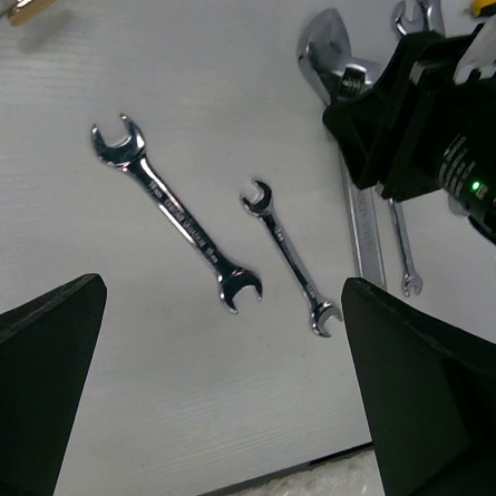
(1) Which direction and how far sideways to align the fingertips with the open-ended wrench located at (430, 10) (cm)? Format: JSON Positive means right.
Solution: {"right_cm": 16}
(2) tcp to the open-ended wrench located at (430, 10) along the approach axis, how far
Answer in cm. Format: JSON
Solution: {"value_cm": 28}
